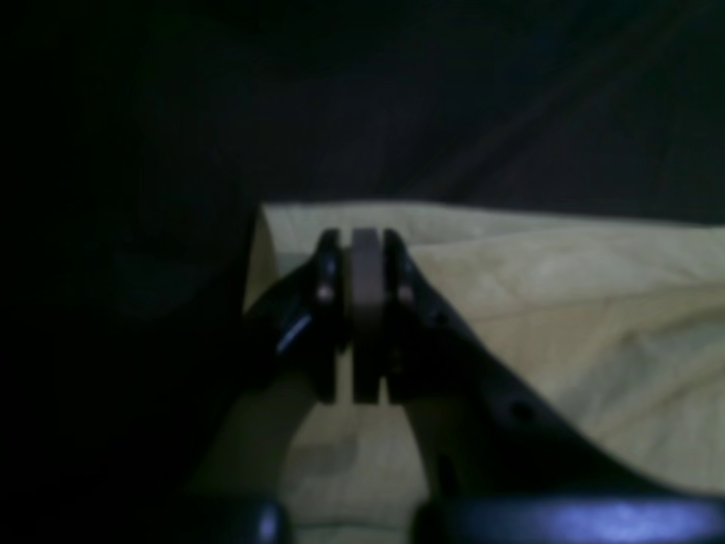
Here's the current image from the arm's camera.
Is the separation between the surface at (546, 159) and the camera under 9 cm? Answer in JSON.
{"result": false}
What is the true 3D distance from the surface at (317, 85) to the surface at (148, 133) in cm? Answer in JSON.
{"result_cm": 6.8}
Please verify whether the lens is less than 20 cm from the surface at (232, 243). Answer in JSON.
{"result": true}
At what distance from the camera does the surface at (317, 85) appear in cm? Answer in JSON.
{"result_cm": 16.7}
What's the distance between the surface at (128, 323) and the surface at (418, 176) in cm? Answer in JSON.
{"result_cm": 13.0}
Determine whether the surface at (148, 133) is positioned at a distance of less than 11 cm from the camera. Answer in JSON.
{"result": false}
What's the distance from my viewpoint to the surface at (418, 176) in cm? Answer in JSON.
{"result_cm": 17.6}
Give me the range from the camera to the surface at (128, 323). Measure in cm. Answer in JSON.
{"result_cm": 15.6}
